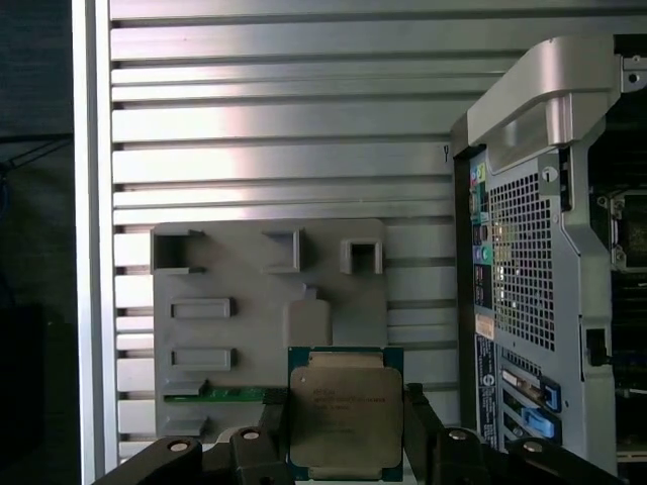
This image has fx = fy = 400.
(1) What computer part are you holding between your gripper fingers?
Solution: CPU
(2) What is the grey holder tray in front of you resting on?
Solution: the ridged metal surface
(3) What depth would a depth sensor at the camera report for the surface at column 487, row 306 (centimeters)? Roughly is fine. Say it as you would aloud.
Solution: thirty-three centimetres
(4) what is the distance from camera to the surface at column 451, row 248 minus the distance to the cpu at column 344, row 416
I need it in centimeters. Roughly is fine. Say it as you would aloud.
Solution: twenty-three centimetres
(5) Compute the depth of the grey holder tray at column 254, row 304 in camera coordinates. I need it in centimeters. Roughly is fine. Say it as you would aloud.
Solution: thirty-seven centimetres
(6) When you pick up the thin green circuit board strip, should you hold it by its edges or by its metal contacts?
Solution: edges
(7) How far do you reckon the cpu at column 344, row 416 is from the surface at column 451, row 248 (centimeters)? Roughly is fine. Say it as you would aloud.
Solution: twenty-seven centimetres
